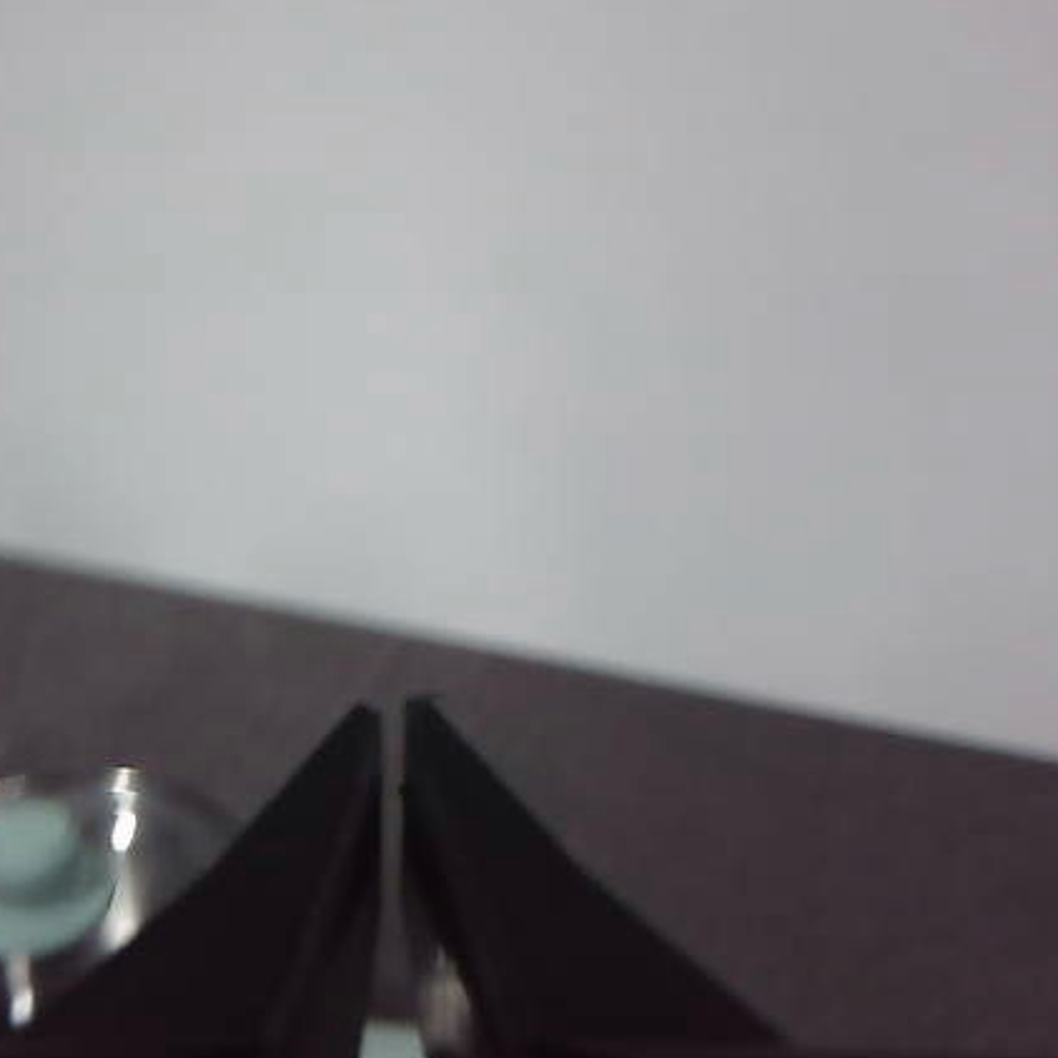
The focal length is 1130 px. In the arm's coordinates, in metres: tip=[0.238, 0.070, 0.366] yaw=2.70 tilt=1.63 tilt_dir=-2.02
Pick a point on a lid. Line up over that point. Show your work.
Lid: at (13, 913)
Spot straight below the gripper: below the image
Error right in the image ≈ -0.113 m
Error up in the image ≈ 0.179 m
Image right, in the arm's axes = (cos(yaw), sin(yaw)) = (cos(2.70), sin(2.70)) = (-0.904, 0.427)
Image up, in the arm's axes = (-sin(yaw), cos(yaw)) = (-0.427, -0.904)
Move = error right × image right + error up × image up = -0.113 × (-0.904, 0.427) + 0.179 × (-0.427, -0.904) = (0.026, -0.210) m
Target = tip + move = (0.238, 0.070) + (0.026, -0.210) = (0.264, -0.140) m
Distance to move = √(0.026² + (-0.210)²) = 0.212 m
Lined up before the move (within 0.02 m)? 0.212 ≥ 0.02, so no
